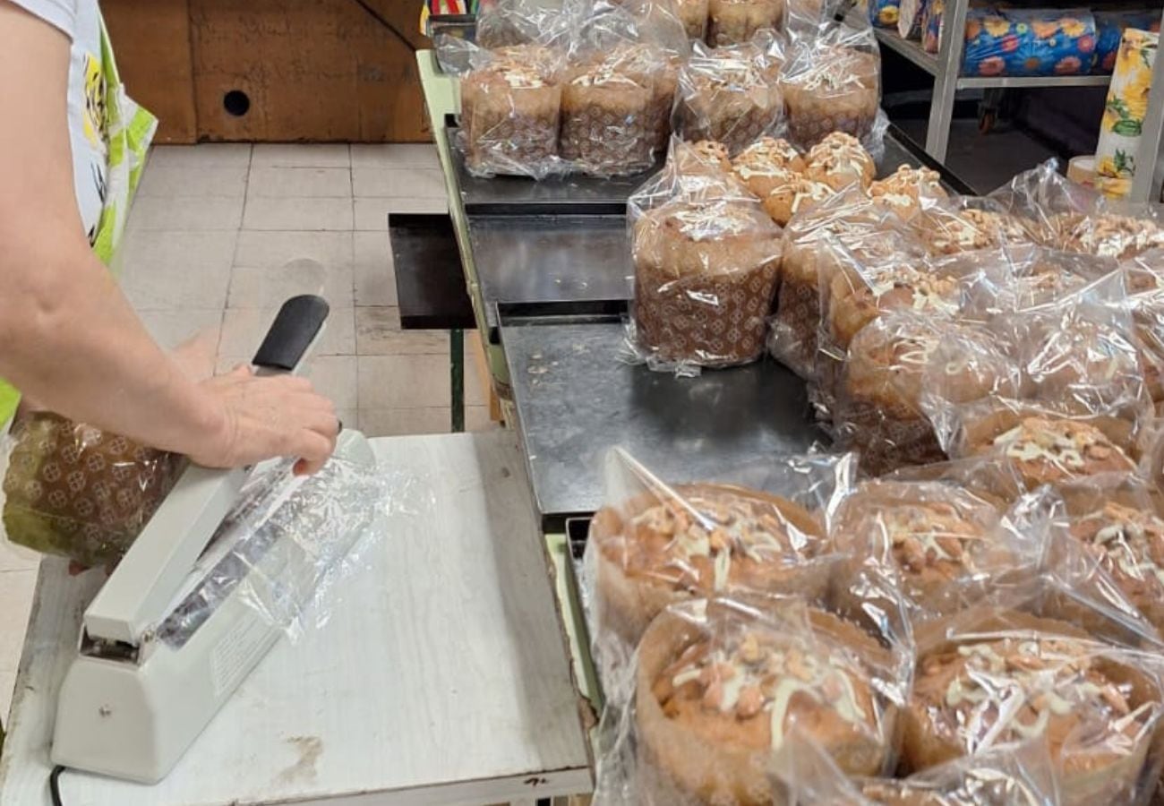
Prompt: Tell me the distance from the viewpoint to the sunflower print packaging at pixel 1029,42.
(a) 1.11m (b) 3.66m (c) 2.02m
Response: b

